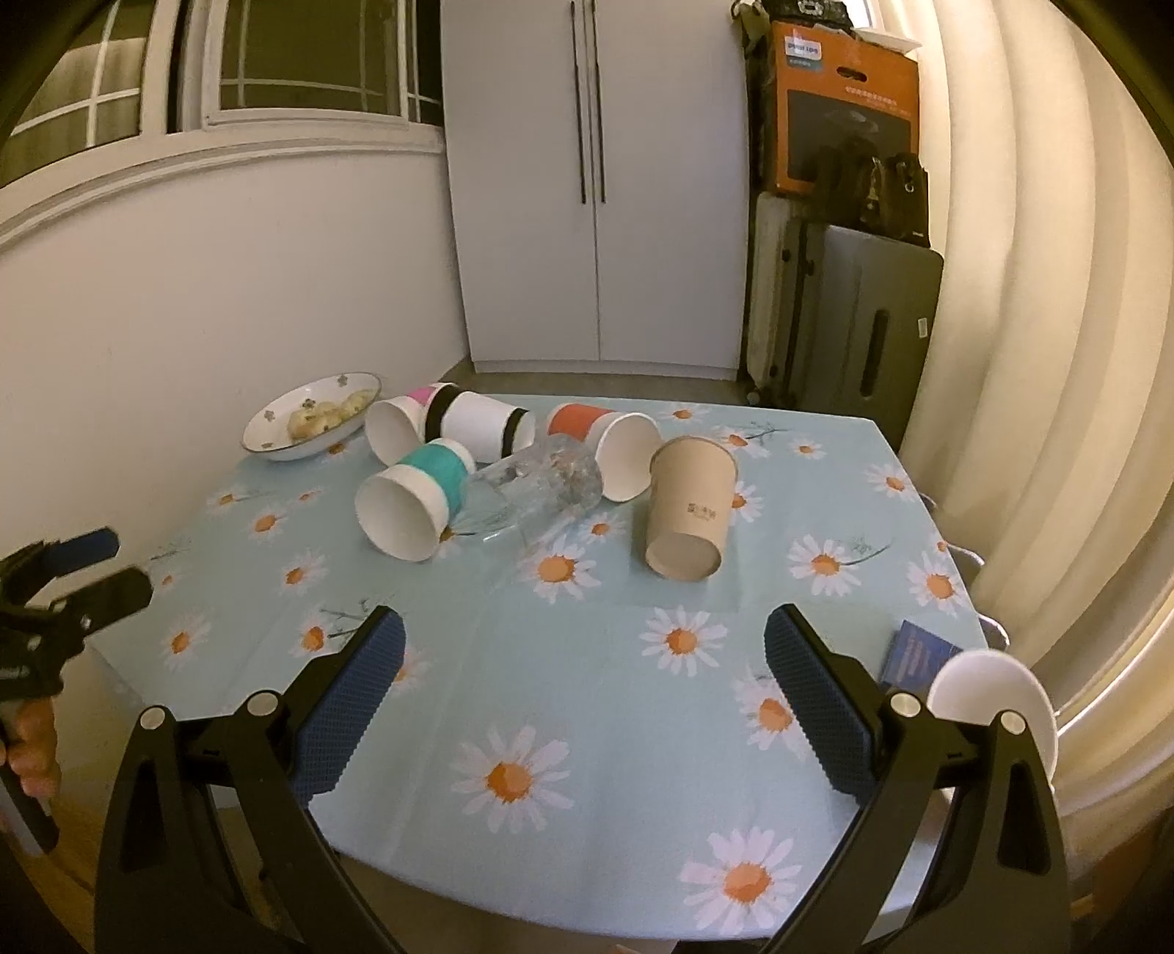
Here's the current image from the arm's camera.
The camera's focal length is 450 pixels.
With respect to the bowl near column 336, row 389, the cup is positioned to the right in the frame.
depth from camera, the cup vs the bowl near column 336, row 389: closer
